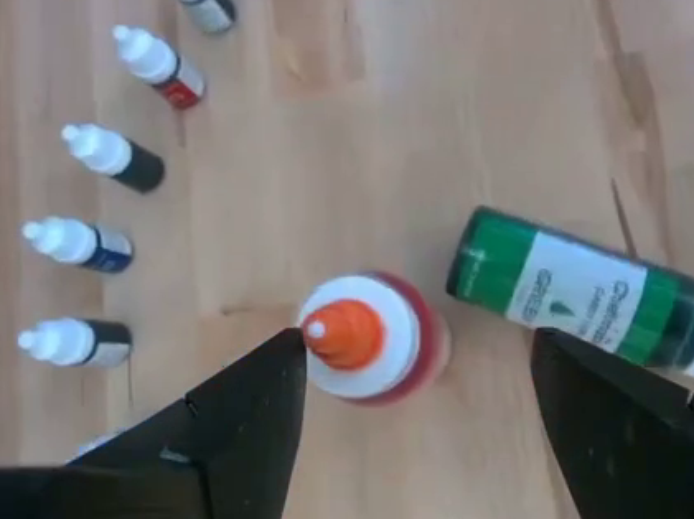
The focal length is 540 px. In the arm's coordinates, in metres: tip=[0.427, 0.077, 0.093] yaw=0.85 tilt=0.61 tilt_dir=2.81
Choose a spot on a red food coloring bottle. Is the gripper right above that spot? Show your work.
Red food coloring bottle: pixel (379, 355)
Going straight down, the gripper lands at: (476, 367)
Gap right in the image ≈ -0.012 m
Gap up in the image ≈ 0.001 m
Image right, in the arm's axes = (cos(yaw), sin(yaw)) = (cos(0.85), sin(0.85)) = (0.660, 0.751)
Image up, in the arm's axes = (-sin(yaw), cos(yaw)) = (-0.751, 0.660)
Move = gap right × image right + gap up × image up = -0.012 × (0.660, 0.751) + 0.001 × (-0.751, 0.660) = (-0.009, -0.008) m
New position = tip + move = (0.427, 0.077) + (-0.009, -0.008) = (0.418, 0.069) m
Distance to move = √((-0.009)² + (-0.008)²) = 0.012 m
Lined up (within 0.02 m)? 0.012 < 0.02, so yes
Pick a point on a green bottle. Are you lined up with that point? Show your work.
Green bottle: pixel (605, 307)
Going straight down, the gripper lands at: (476, 367)
Gap right in the image ≈ 0.043 m
Gap up in the image ≈ 0.018 m
Image right, in the arm's axes = (cos(yaw), sin(yaw)) = (cos(0.85), sin(0.85)) = (0.660, 0.751)
Image up, in the arm's axes = (-sin(yaw), cos(yaw)) = (-0.751, 0.660)
Move = gap right × image right + gap up × image up = 0.043 × (0.660, 0.751) + 0.018 × (-0.751, 0.660) = (0.015, 0.044) m
New position = tip + move = (0.427, 0.077) + (0.015, 0.044) = (0.442, 0.121) m
Distance to move = √(0.015² + 0.044²) = 0.046 m
Lined up (within 0.02 m)? 0.046 ≥ 0.02, so no
